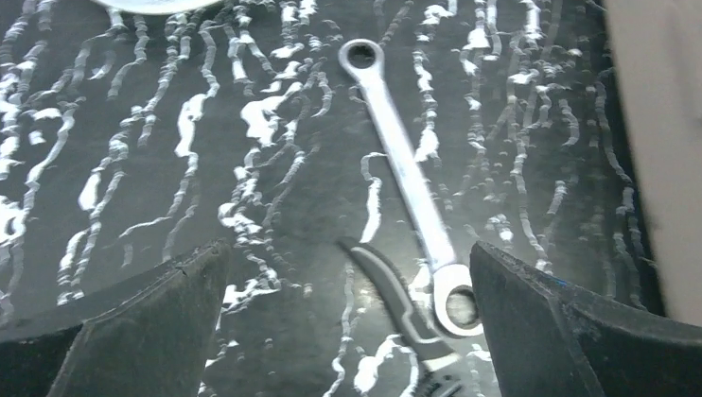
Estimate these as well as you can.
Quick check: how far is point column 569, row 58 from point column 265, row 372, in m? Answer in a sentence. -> In the real scene, point column 569, row 58 and point column 265, row 372 are separated by 0.330 m, point to point.
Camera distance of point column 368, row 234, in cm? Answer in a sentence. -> Measured from the camera, point column 368, row 234 is 27.8 cm away.
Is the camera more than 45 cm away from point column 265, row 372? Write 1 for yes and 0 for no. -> 0
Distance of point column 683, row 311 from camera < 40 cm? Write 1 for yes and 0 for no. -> 1
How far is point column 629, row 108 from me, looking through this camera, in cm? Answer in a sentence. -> Point column 629, row 108 appears at a camera distance of 30.0 cm.
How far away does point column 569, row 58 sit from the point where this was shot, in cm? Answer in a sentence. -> Along the camera's viewing axis, point column 569, row 58 is 33.1 cm out.
